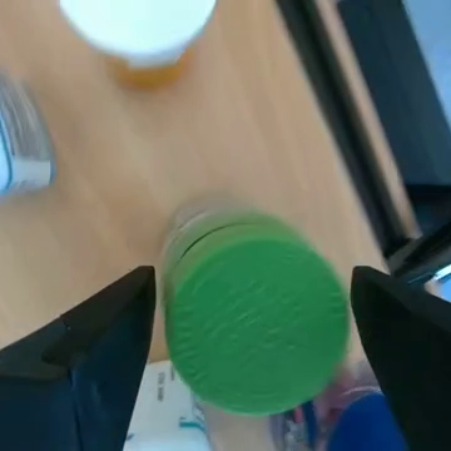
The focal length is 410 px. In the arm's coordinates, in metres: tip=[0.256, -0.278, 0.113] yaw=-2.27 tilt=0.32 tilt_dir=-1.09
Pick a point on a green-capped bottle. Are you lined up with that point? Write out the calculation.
Green-capped bottle: at (251, 307)
Spot straight below the gripper: (247, 293)
Offset right in the picture ≈ -0.003 m
Offset up in the picture ≈ 0.001 m
Picture right, in the arm's axes = (cos(yaw), sin(yaw)) = (cos(-2.27), sin(-2.27)) = (-0.644, -0.765)
Picture up, in the arm's axes = (-sin(yaw), cos(yaw)) = (0.765, -0.644)
Move = offset right × picture right + offset up × picture up = -0.003 × (-0.644, -0.765) + 0.001 × (0.765, -0.644) = (0.003, 0.002) m
Goal = tip + move = (0.256, -0.278) + (0.003, 0.002) = (0.259, -0.276) m
Distance to move = √(0.003² + 0.002²) = 0.004 m
Lined up (within 0.02 m)? 0.004 < 0.02, so yes
